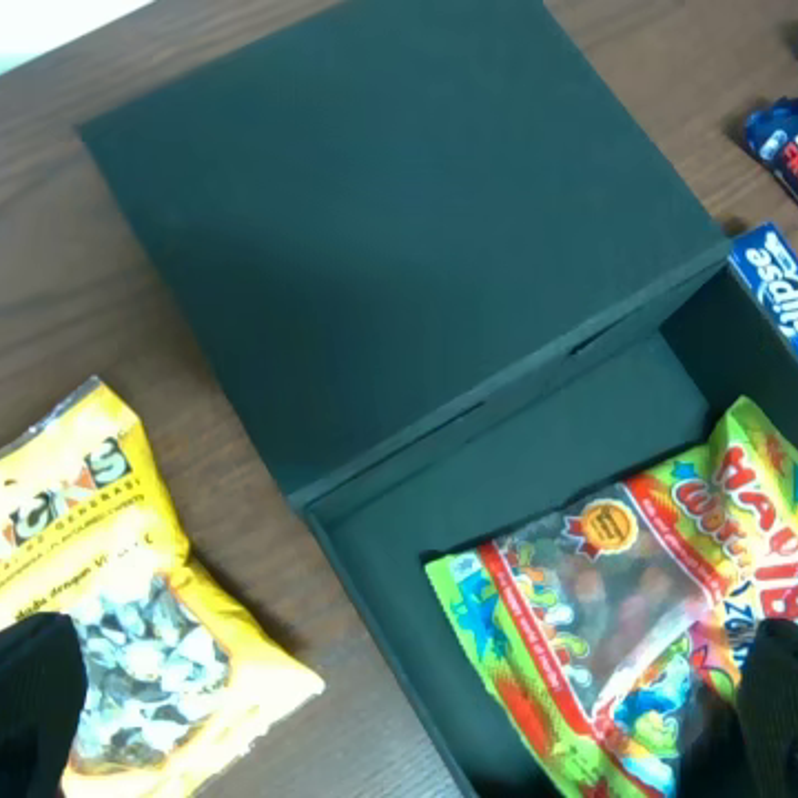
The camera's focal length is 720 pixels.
Query: Should the jaws be shifted right to match up with the yellow packet @ [43, 535]? (Y/N)
Result: N
Query: In this image, how far are the gripper's fingertips from the dark lid @ [404, 198]? (in centimeters) No need to be exact.
Result: 22 centimeters
Query: Distance from the jaw tips to the yellow packet @ [43, 535] along the approach axis? (in centimeters) No need to be exact.
Result: 16 centimeters
